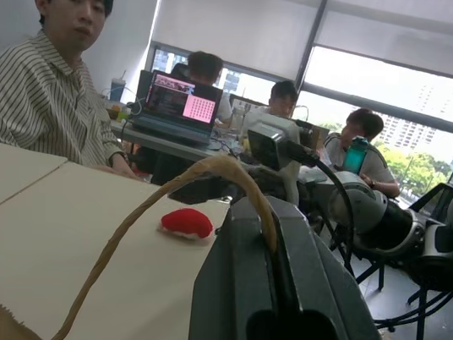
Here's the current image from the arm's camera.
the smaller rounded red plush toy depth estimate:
53.0 centimeters.
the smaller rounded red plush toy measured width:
4.8 centimeters.
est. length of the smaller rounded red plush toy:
8.6 centimeters.
